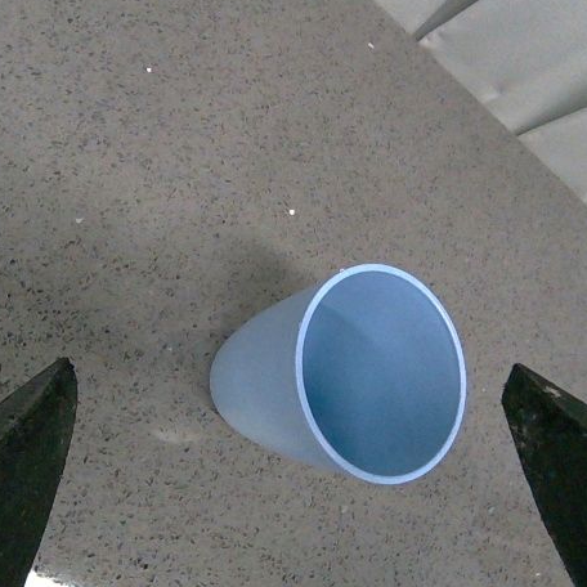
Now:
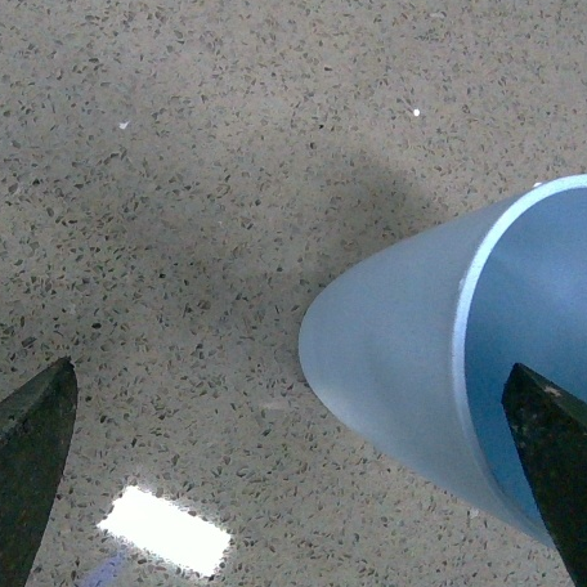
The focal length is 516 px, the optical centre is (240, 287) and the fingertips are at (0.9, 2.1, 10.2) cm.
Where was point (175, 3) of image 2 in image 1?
[117, 133]
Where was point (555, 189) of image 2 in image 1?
[351, 273]
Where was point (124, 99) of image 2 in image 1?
[79, 201]
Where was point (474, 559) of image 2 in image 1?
[346, 544]
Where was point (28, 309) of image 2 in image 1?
[5, 357]
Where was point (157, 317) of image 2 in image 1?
[104, 362]
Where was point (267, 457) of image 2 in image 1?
[187, 469]
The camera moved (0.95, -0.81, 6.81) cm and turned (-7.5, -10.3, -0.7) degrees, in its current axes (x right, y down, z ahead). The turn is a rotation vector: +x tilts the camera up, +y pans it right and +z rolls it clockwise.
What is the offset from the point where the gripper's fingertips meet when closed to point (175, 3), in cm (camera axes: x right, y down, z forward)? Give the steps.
Match in image 1: (117, 133)
Lens distortion: small
With the camera's turn undone = (117, 133) rotated by (7.5, 10.3, 0.7) degrees = (211, 60)
Disparity in y = 60 - 3 = 57 px
Pixels from centre = 60 - 287 = -227 px
Depth = (focal length * move down - pixels from centre * move ahead) / disparity = (516 * (-0.81) - (-227) * 6.81) / 57 = (-417.96 - (-1545.87)) / 57 = 1127.91 / 57 = 19.8 cm
Right of the camera = (x - centre x) * depth / focal length = (175 - 240) * 19.8 / 516 = -2.5 cm
Down from the camera = (y - centre y) * depth / focal length = (3 - 287) * 19.8 / 516 = -10.9 cm
Offset = (right, down, depth) - fingertips = (-2.5, -10.9, 19.8) - (0.9, 2.1, 10.2) = (-3.4, -13.0, 9.6) cm
Between the fingers? no
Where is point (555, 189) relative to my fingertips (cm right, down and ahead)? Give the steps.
Match in image 1: (351, 273)
Lens distortion: small
With the camera's turn undone = (351, 273) rotated by (7.5, 10.3, 0.7) degrees = (456, 204)
Disparity in x = 456 - 555 = -99 px
Pixels from centre = 456 - 240 = 216 px
Depth = (focal length * move right - pixels from centre * move ahead) / disparity = (516 * 0.95 - 216 * 6.81) / (-99) = (490.2 - 1470.96) / (-99) = -980.76 / (-99) = 9.9 cm
Right of the camera = (x - centre x) * depth / focal length = (555 - 240) * 9.9 / 516 = 6.0 cm
Down from the camera = (y - centre y) * depth / focal length = (189 - 287) * 9.9 / 516 = -1.9 cm
Offset = (right, down, depth) - fingertips = (6.0, -1.9, 9.9) - (0.9, 2.1, 10.2) = (5.1, -4.0, -0.3) cm
Between the fingers? no
